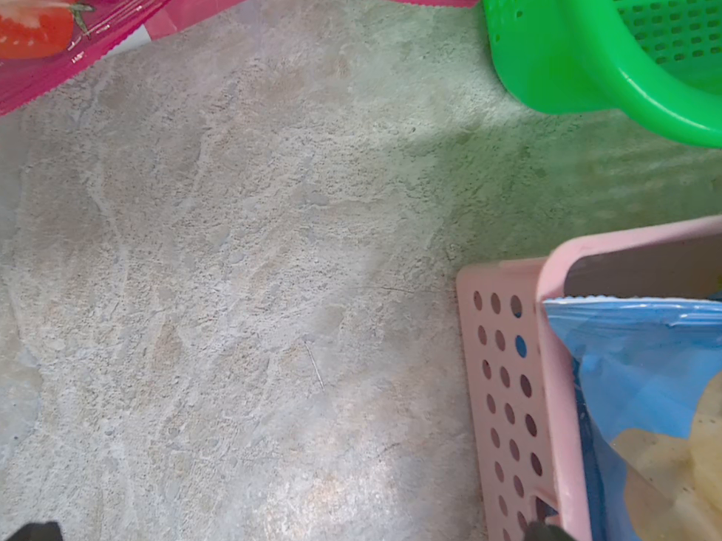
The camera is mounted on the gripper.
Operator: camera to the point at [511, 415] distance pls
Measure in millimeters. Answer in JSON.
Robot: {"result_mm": 214}
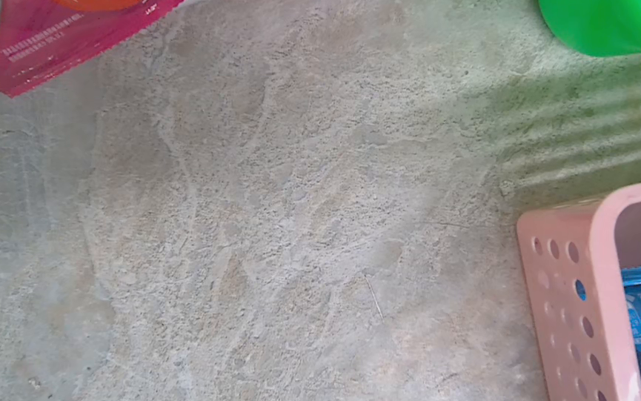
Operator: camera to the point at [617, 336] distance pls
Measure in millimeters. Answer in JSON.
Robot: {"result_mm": 175}
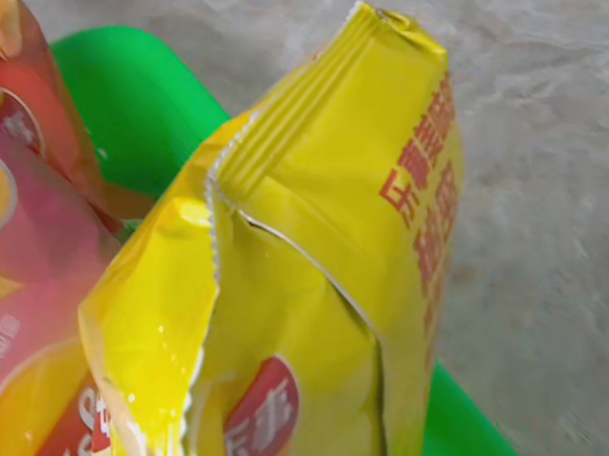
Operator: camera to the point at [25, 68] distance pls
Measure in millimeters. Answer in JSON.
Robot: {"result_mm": 287}
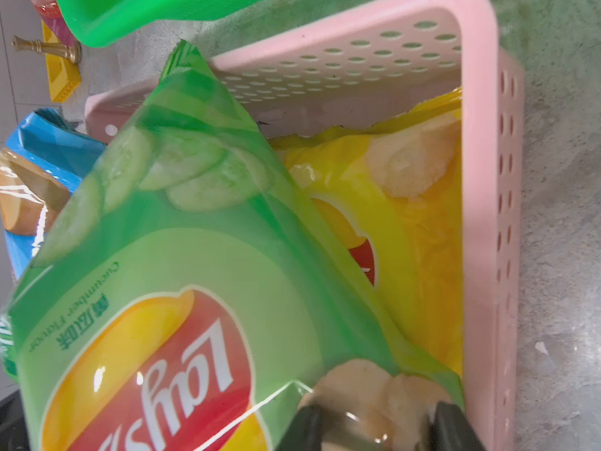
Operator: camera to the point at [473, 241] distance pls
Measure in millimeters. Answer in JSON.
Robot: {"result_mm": 107}
